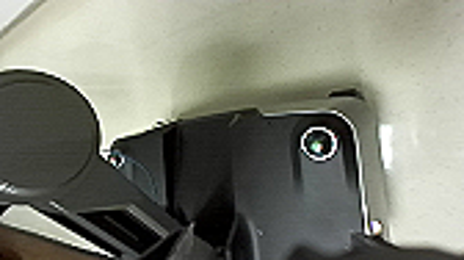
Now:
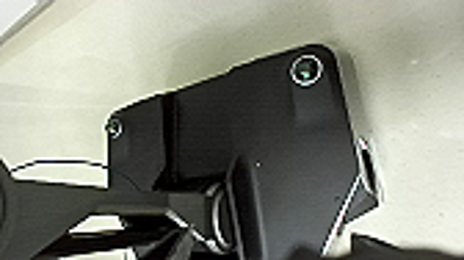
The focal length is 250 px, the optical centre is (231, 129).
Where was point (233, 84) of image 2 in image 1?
[237, 139]
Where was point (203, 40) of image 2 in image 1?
[211, 52]
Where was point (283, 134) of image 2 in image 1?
[288, 206]
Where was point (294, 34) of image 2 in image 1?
[311, 58]
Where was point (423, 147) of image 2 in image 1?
[445, 203]
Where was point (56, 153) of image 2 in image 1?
hidden
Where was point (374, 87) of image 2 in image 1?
[396, 130]
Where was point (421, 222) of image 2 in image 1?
out of view
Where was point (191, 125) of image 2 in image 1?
[194, 165]
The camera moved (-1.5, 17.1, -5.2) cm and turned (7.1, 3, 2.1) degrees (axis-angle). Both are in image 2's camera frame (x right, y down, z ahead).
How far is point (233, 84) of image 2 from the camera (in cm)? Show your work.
Match in image 1: (237, 139)
Lens distortion: small
With the camera's turn undone = (237, 139) rotated by (-7.1, -3, -2.1) degrees = (225, 170)
Shift in y = 170 − 84 = 86 px
Pixels from centre = 170 − 129 = 41 px
Depth = (focal length × move down − pixels from centre × move ahead) / shift = (250 × 17.1 − 41 × (-5.2)) / 86 = (4275 − (-213.2)) / 86 = 4488.2 / 86 = 52.2 cm
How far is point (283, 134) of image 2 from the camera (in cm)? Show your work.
Match in image 1: (288, 206)
Lens distortion: small
With the camera's turn undone = (288, 206) rotated by (-7.1, -3, -2.1) degrees = (280, 238)
Shift in y = 238 − 134 = 104 px
Pixels from centre = 238 − 129 = 109 px
Depth = (focal length × move down − pixels from centre × move ahead) / shift = (250 × 17.1 − 109 × (-5.2)) / 104 = (4275 − (-566.8)) / 104 = 4841.8 / 104 = 46.6 cm
